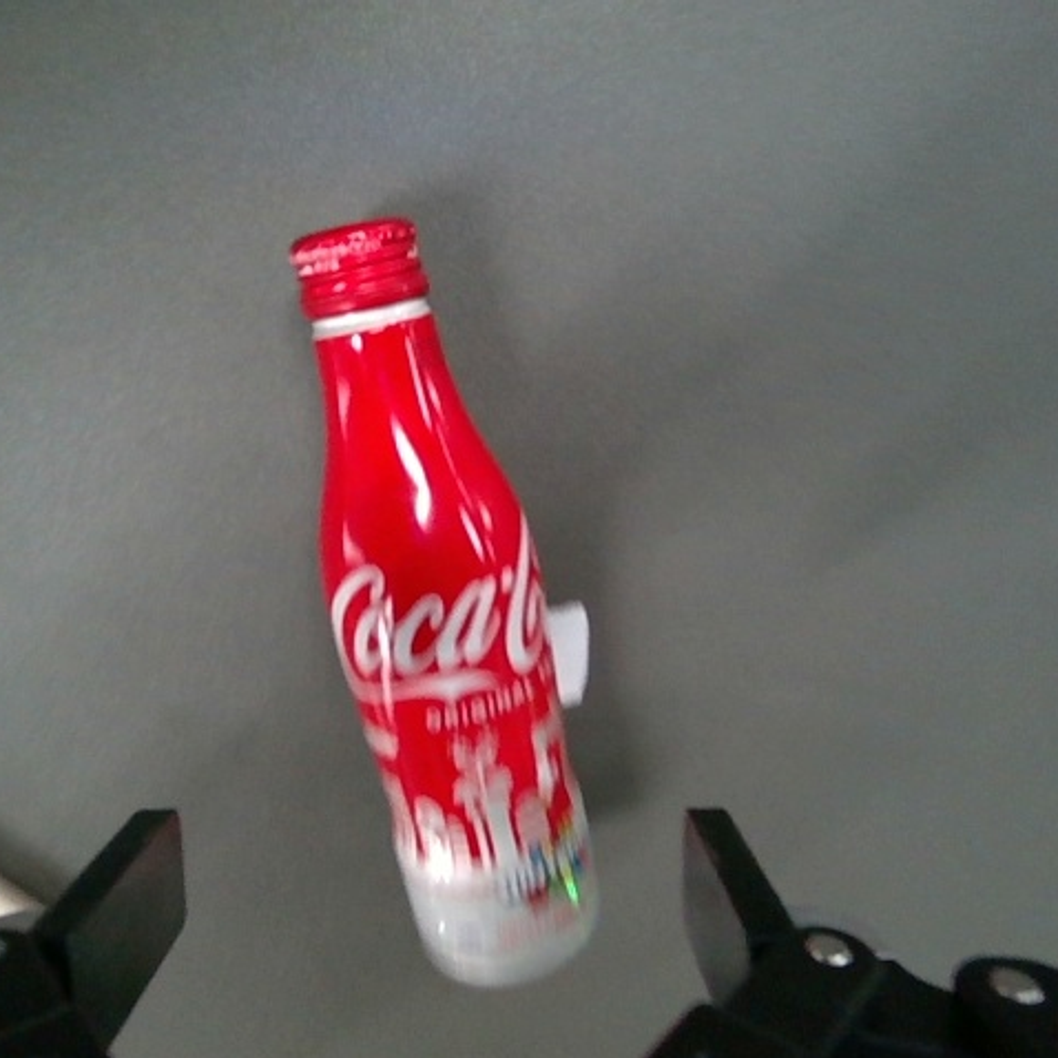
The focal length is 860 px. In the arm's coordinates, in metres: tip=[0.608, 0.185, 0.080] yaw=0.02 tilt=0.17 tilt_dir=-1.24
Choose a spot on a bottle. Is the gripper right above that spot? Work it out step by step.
Bottle: pixel (434, 618)
Going straight down, the gripper lands at: (424, 736)
Error right in the image ≈ 0.004 m
Error up in the image ≈ 0.027 m
Image right, in the arm's axes = (cos(yaw), sin(yaw)) = (cos(0.02), sin(0.02)) = (1.000, 0.020)
Image up, in the arm's axes = (-sin(yaw), cos(yaw)) = (-0.020, 1.000)
Move = error right × image right + error up × image up = 0.004 × (1.000, 0.020) + 0.027 × (-0.020, 1.000) = (0.003, 0.027) m
Goal = tip + move = (0.608, 0.185) + (0.003, 0.027) = (0.611, 0.212) m
Length of the move = √(0.003² + 0.027²) = 0.027 m
Lined up (within 0.02 m)? 0.027 ≥ 0.02, so no
